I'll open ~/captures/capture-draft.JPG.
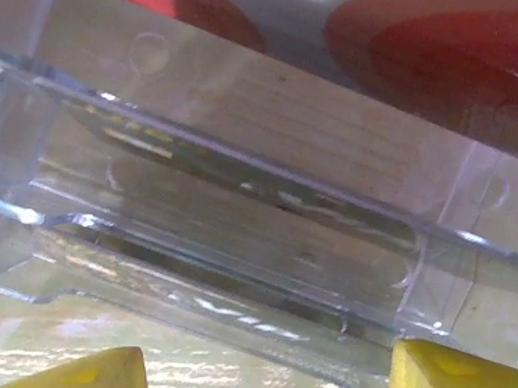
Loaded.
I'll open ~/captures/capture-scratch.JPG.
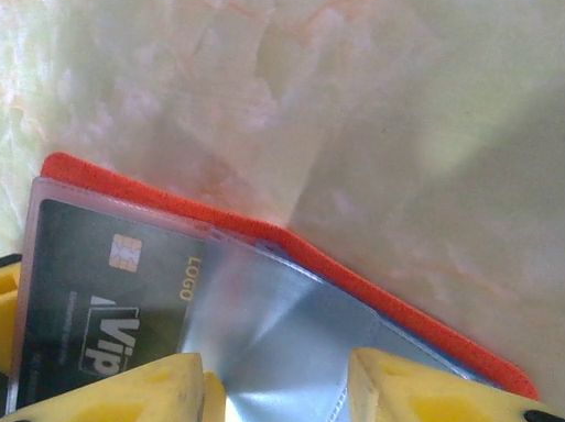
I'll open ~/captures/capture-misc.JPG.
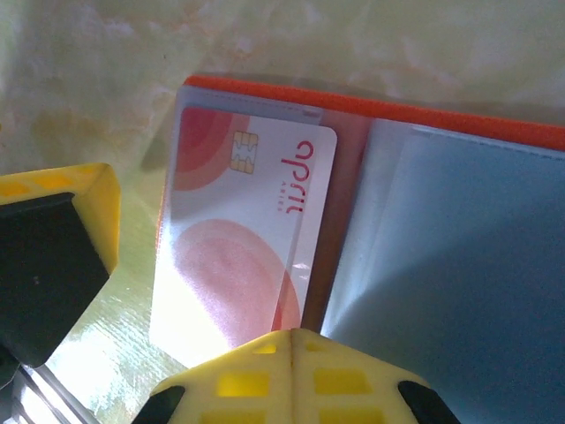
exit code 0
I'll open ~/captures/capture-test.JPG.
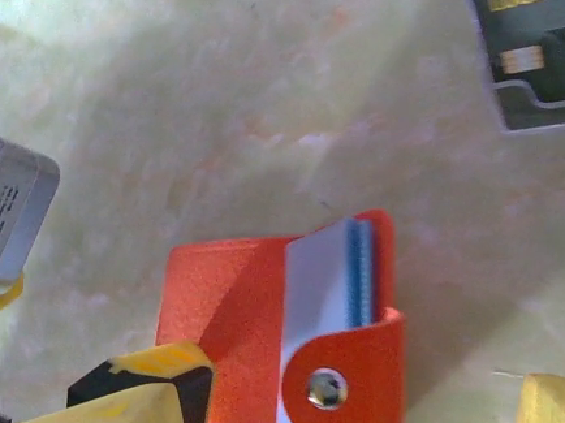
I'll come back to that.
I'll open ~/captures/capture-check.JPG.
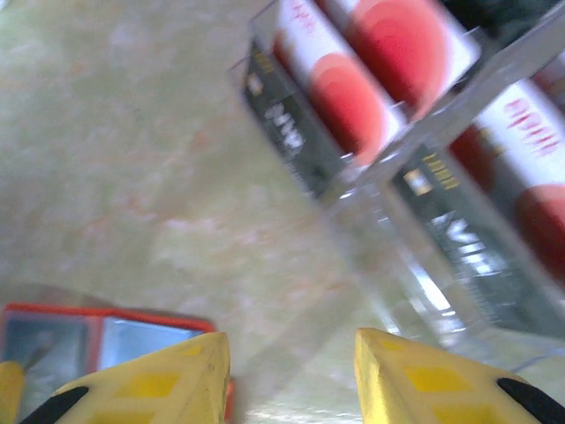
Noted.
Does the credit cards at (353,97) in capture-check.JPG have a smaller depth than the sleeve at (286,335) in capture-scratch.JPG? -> no
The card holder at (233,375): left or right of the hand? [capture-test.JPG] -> left
